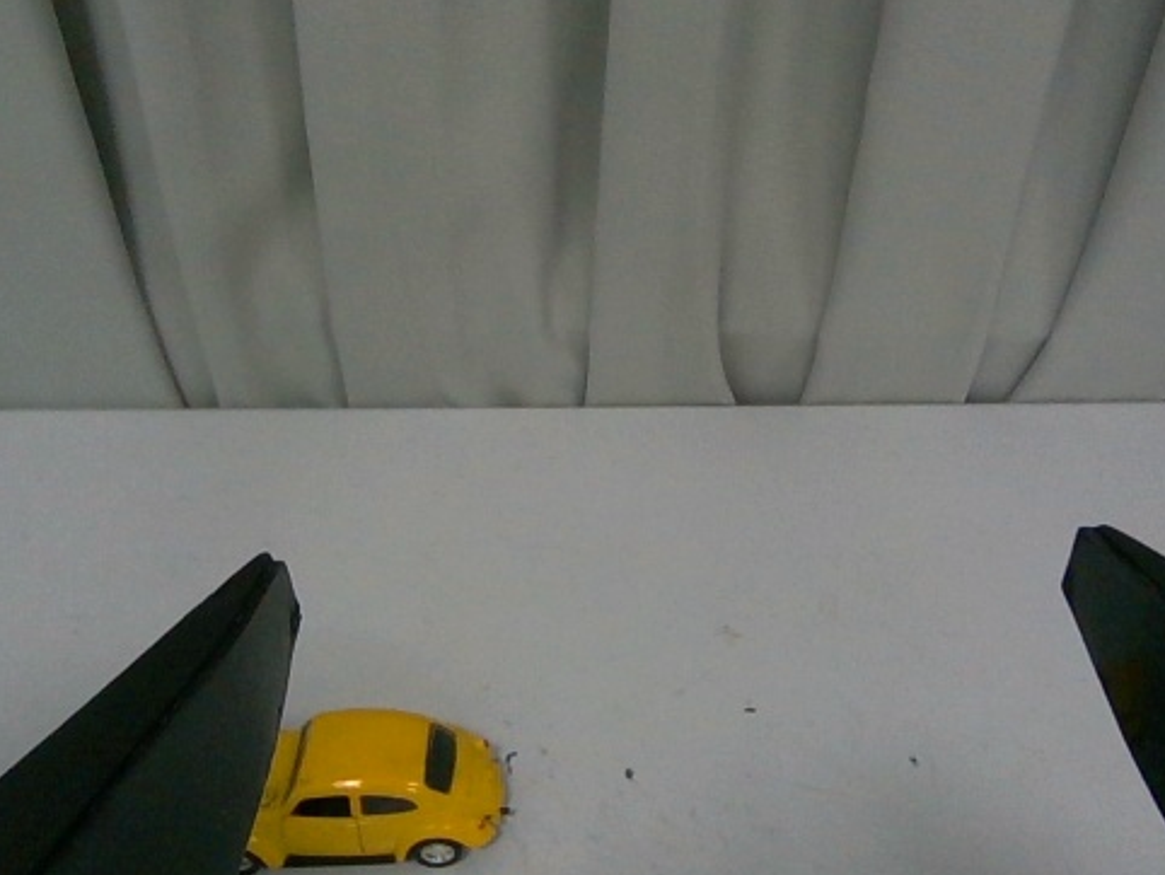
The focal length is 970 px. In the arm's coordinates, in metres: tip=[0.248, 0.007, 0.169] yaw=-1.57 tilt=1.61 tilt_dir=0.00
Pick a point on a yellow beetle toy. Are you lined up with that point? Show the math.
Yellow beetle toy: at (373, 791)
Spot straight below the gripper: below the image
Error right in the image: about -0.073 m
Error up in the image: about 0.129 m
Image right, in the arm's axes = (cos(yaw), sin(yaw)) = (cos(-1.57), sin(-1.57)) = (0.001, -1.000)
Image up, in the arm's axes = (-sin(yaw), cos(yaw)) = (1.000, 0.001)
Move = error right * image right + error up * image up = -0.073 * (0.001, -1.000) + 0.129 * (1.000, 0.001) = (0.129, 0.073) m
New position = tip + move = (0.248, 0.007) + (0.129, 0.073) = (0.377, 0.080) m
Length of the move = sqrt(0.129^2 + 0.073^2) = 0.148 m
Lined up (within 0.02 m)? 0.148 >= 0.02, so no
